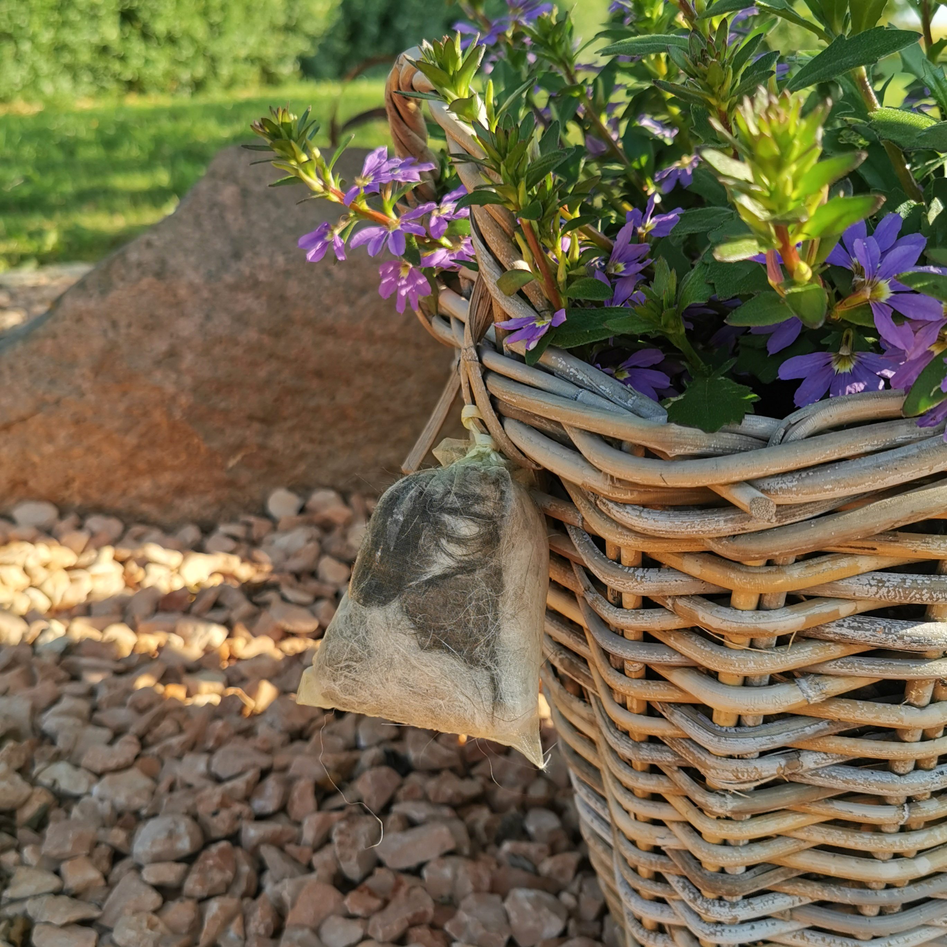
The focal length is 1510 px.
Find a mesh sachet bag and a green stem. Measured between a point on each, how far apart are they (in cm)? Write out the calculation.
Mesh sachet bag: at (445, 606), depth ≈ 47.2 cm
Green stem: at (888, 145), depth ≈ 47.3 cm
Offset in the image plane ≈ 20.0 cm
Depth offset = 47.3 − 47.2 = 0.1 cm
Total distance = √(offset in the image plane² + depth offset²) = √(20.0² + 0.1²) = 20.0 cm
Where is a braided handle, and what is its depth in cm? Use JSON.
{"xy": [409, 120], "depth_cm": 52.9}
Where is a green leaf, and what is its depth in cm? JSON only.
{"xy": [851, 54], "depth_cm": 43.7}
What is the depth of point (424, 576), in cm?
47.3
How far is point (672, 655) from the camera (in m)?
0.474
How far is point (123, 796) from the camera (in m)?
0.696
